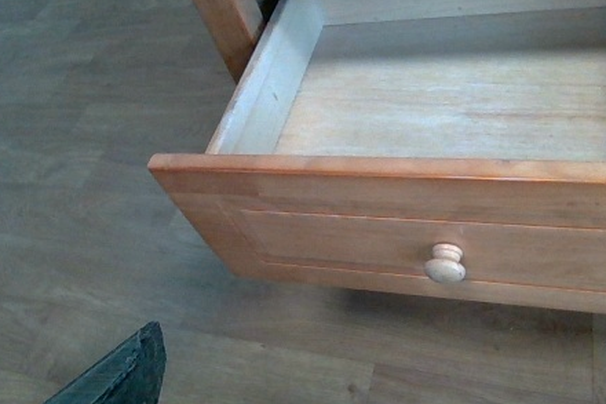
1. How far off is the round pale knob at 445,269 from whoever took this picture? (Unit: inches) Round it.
13 inches.
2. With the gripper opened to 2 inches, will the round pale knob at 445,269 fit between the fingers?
Yes.
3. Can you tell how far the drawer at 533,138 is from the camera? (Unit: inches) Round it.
16 inches.
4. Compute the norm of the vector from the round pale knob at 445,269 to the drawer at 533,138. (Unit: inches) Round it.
6 inches.
